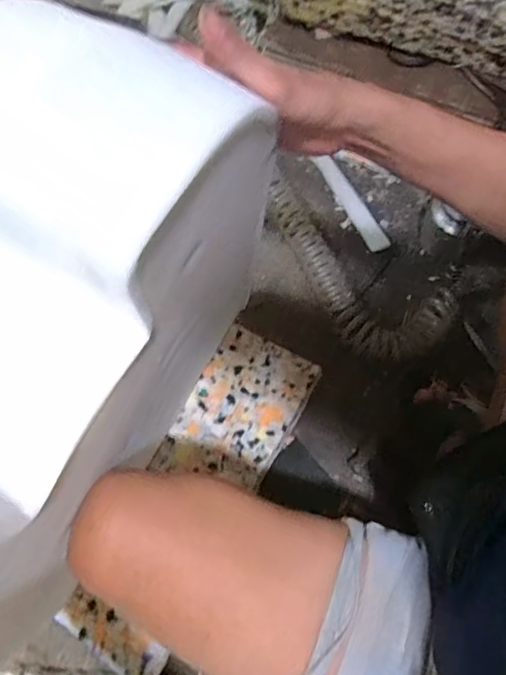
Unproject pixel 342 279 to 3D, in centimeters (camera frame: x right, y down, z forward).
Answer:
(16.1, -10.4, 85.1)

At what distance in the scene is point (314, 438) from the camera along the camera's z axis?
765 mm

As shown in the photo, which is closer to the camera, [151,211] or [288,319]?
[151,211]

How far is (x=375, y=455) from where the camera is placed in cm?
74.3

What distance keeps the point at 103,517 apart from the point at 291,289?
54.9 centimetres

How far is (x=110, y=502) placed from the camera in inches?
16.25

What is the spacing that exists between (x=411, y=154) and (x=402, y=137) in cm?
1.5

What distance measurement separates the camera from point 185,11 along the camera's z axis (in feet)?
3.48

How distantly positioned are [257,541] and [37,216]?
0.30 metres

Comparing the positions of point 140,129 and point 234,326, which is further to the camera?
point 234,326

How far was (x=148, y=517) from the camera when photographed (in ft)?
1.33

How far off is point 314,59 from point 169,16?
493 mm

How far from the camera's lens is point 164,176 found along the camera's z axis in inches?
13.36

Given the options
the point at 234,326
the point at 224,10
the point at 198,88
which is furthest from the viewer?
the point at 224,10

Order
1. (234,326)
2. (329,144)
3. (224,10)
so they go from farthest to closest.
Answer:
(224,10)
(234,326)
(329,144)

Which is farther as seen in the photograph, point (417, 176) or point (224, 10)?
point (224, 10)

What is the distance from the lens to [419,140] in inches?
13.25

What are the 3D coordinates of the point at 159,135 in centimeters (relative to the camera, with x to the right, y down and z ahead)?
(-6.1, -13.7, 33.1)

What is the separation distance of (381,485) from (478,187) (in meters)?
0.50

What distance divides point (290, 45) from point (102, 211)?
26.08 inches

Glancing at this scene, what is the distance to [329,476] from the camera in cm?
74.4

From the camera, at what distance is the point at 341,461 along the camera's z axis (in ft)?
2.45

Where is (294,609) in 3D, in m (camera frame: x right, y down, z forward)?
(0.036, 0.217, 0.405)
